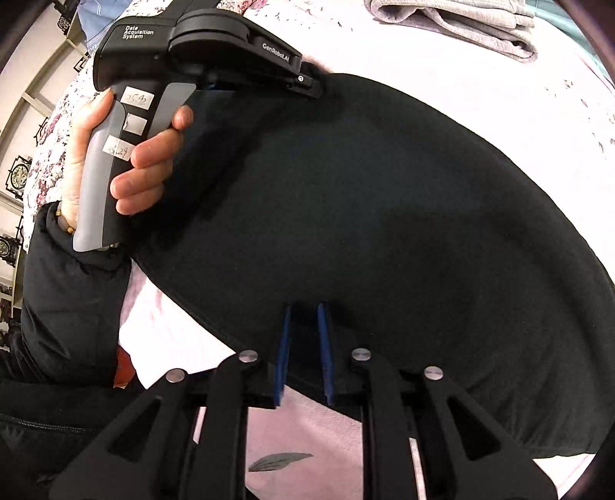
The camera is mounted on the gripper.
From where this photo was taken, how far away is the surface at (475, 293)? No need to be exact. 11 cm.
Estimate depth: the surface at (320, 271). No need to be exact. 13 cm.
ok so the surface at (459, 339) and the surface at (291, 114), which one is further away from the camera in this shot The surface at (291, 114).
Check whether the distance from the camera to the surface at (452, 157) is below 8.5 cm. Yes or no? No.
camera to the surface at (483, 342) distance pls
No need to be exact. 10 cm.
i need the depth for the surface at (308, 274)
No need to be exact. 13 cm.
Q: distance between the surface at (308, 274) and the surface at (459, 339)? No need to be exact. 9 cm.
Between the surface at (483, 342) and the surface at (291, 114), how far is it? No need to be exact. 20 cm.
